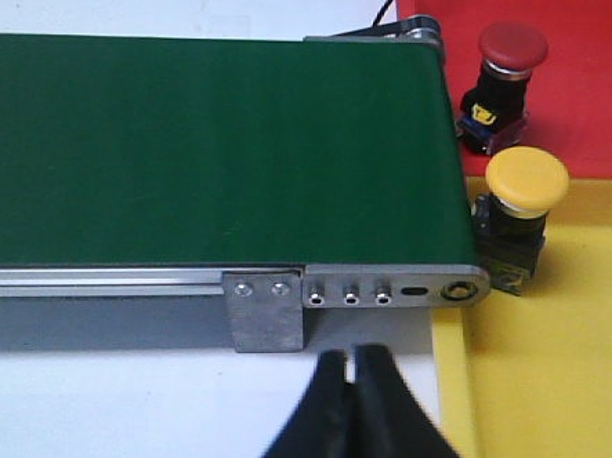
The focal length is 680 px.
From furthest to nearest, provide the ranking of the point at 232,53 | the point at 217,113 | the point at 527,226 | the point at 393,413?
the point at 232,53, the point at 217,113, the point at 527,226, the point at 393,413

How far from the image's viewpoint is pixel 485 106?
38.5 cm

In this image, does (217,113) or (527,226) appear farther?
(217,113)

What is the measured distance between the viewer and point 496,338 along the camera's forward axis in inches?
13.42

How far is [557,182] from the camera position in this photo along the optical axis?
0.302 m

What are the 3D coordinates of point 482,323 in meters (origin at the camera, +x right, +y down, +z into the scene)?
(0.091, 0.049, 0.346)

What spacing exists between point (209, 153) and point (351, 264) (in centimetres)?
9.0

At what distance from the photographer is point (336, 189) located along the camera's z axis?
12.20 inches

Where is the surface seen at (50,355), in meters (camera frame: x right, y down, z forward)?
(-0.123, 0.061, 0.340)

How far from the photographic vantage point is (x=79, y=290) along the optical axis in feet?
0.963

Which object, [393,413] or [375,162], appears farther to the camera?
[375,162]

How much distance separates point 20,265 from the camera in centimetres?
28.6

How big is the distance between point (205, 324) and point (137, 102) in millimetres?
116

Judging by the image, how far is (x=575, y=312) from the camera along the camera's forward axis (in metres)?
0.349

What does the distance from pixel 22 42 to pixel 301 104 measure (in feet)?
0.498

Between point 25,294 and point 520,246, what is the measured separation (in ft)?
0.736

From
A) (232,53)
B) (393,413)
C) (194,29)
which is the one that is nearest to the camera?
(393,413)

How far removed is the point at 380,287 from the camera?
0.947 feet

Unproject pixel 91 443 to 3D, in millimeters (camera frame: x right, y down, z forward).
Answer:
(-95, 95, 313)

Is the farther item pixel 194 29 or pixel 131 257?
pixel 194 29

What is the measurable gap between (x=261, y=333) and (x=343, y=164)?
0.088 metres

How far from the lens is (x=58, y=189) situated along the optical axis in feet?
1.014

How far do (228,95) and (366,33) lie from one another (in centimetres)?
9.8
